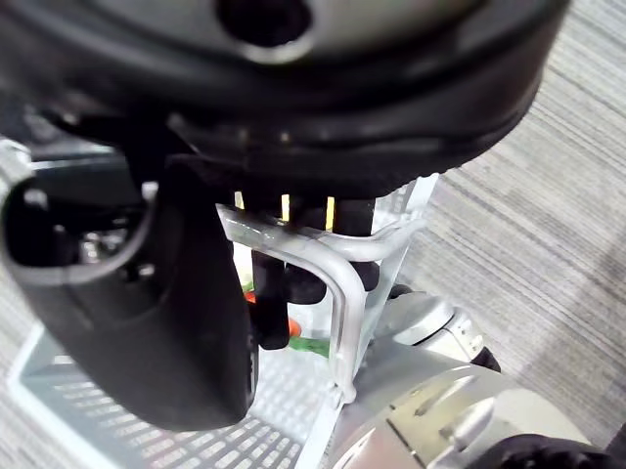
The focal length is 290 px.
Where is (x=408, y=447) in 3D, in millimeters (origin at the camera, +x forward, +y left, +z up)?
(117, -36, -83)

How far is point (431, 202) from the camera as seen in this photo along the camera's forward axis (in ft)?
1.996

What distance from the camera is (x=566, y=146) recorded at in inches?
22.52

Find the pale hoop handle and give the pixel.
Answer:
(333, 265)

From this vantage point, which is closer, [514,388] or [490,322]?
[514,388]

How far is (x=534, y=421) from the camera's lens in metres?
0.107

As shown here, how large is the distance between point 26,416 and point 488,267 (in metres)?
1.219

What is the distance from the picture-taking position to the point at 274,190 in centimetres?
7.3

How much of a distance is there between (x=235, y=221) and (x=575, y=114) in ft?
2.474

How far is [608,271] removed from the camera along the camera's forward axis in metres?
0.551

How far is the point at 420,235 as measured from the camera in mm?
610

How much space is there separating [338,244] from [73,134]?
0.065 m

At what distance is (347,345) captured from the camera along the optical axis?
11.2 cm

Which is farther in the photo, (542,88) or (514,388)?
(542,88)

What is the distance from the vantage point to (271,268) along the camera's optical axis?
10.8 cm

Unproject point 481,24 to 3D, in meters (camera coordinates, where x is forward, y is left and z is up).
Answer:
(0.039, -0.022, 0.028)

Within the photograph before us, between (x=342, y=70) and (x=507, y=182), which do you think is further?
(x=507, y=182)
